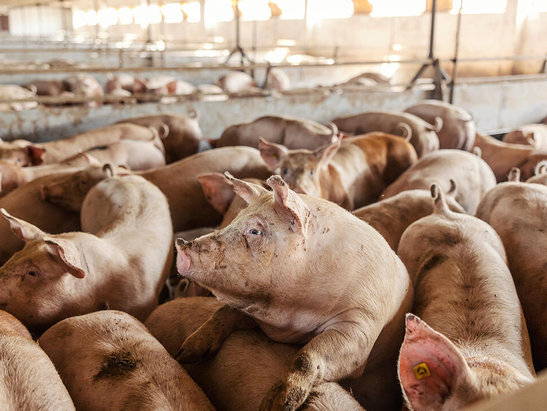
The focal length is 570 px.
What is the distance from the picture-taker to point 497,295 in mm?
2437

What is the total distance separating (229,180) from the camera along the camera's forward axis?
7.10 ft

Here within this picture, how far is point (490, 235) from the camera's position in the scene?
2.92 m

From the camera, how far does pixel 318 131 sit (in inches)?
224

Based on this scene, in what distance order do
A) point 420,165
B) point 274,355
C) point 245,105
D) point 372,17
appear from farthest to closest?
point 372,17 → point 245,105 → point 420,165 → point 274,355

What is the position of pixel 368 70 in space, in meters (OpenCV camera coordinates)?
(2.96, -4.19, 17.92)

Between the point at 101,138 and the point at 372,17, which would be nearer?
the point at 101,138

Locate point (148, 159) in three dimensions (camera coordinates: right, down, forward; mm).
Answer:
(-1182, -434, 5351)

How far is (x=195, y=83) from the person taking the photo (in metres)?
12.0

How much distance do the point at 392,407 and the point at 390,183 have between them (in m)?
3.15

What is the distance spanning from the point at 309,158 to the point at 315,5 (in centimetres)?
1983

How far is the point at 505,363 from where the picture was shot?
1.84 meters

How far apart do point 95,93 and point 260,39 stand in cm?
1548

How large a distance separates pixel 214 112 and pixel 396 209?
344 cm

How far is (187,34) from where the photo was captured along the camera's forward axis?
28.7 m

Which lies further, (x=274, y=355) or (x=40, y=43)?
(x=40, y=43)

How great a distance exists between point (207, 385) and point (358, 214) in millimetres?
1610

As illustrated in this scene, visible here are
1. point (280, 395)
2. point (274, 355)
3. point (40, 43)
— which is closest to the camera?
point (280, 395)

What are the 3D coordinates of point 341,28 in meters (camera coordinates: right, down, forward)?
(2.47, -6.44, 20.91)

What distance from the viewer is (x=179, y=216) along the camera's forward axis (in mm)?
4254

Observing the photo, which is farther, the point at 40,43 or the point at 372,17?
the point at 372,17

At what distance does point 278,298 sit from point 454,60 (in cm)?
631

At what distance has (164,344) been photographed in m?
2.57
